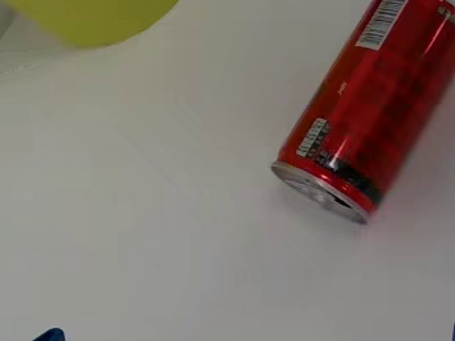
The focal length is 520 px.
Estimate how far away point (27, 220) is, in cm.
34.6
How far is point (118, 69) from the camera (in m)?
0.36
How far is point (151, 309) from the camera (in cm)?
28.4
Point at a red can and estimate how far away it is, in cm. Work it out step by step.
Location: (365, 116)
Edges: (332, 68), (423, 124)
Span in the image = √((423 - 332)² + (124 - 68)²) = 107 px
True span ≈ 4.8 cm
Distance = focal length · true span / span in the image = 520 · 4.8 / 107 = 23.3 cm
